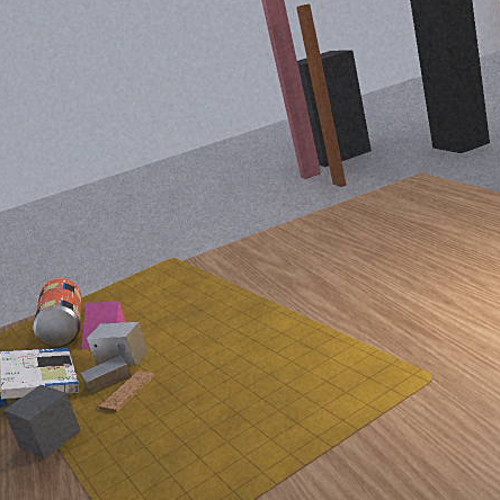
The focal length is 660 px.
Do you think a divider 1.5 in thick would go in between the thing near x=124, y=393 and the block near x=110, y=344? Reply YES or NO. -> NO
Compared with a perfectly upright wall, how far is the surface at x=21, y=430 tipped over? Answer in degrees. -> approx. 0 degrees
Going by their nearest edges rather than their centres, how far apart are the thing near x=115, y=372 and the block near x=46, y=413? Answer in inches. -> approx. 2.1 in
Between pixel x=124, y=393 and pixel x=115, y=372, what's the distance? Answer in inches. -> approx. 1.6 in
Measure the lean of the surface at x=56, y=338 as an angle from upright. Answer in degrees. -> approx. 0 degrees
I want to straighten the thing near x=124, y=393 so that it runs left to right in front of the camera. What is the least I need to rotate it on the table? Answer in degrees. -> approx. 60 degrees
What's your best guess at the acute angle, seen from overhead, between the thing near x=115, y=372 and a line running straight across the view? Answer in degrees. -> approx. 27 degrees
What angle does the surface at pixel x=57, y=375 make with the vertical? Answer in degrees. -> approx. 70 degrees
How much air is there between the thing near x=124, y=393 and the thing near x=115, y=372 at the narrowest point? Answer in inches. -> approx. 0.2 in
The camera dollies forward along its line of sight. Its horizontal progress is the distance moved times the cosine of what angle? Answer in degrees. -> approx. 21 degrees
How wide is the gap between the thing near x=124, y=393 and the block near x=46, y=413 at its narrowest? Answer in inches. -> approx. 1.5 in
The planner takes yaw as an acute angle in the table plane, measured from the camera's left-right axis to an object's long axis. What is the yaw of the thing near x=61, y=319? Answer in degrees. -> approx. 77 degrees
